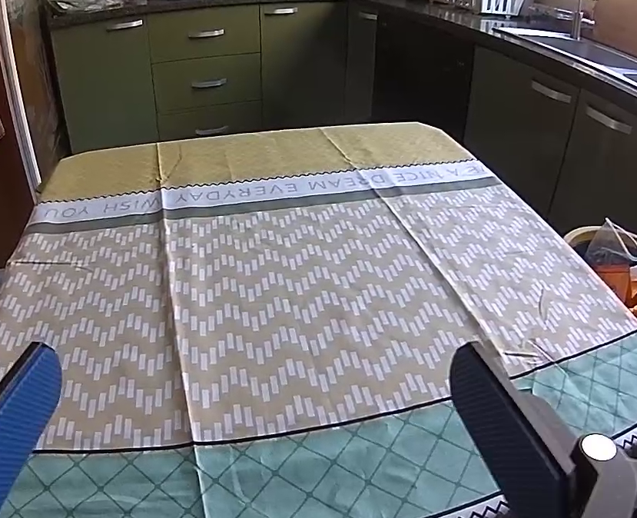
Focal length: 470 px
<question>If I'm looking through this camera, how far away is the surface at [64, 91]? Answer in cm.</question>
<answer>166.8 cm.</answer>
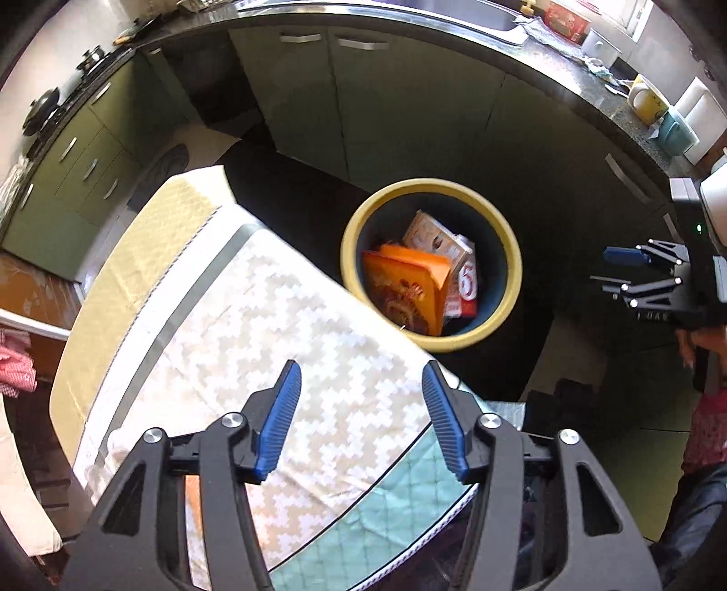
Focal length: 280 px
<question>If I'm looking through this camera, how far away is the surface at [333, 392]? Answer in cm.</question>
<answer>25.4 cm.</answer>
